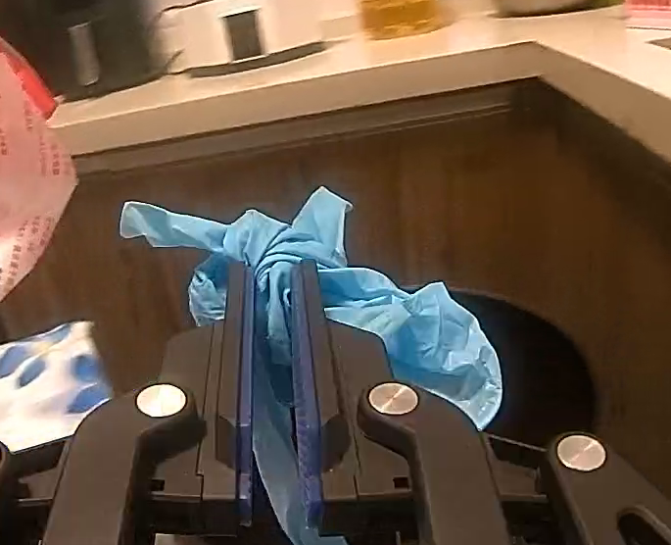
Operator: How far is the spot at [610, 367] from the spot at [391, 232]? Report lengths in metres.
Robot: 0.361 m
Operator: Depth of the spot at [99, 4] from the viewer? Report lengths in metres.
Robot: 1.024 m
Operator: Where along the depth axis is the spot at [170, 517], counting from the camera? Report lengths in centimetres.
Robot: 7.2 cm
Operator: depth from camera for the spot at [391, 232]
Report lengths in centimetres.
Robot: 85.8 cm
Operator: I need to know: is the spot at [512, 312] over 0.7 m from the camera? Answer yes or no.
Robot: no
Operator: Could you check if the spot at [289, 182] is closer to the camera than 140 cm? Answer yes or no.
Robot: yes
